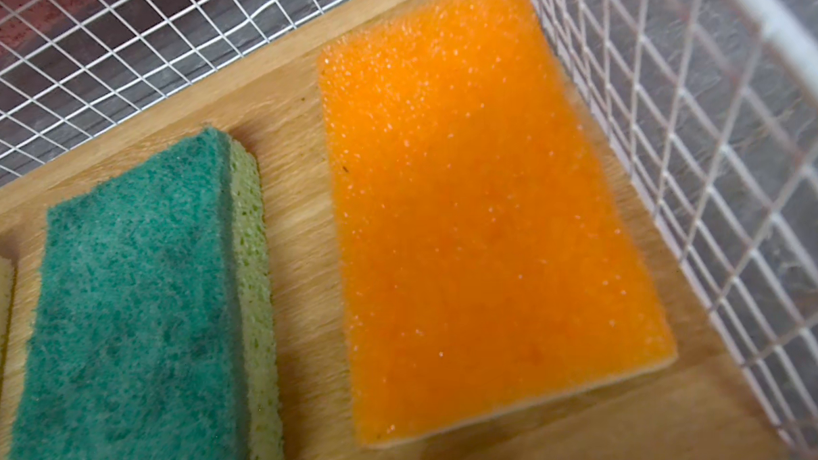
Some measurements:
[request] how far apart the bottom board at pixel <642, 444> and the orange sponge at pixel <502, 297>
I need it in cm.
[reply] 4.2 cm
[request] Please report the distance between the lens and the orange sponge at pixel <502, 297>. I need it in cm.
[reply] 9.9 cm
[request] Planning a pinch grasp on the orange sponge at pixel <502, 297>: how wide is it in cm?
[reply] 6.6 cm
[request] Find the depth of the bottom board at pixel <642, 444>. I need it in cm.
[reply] 9.8 cm
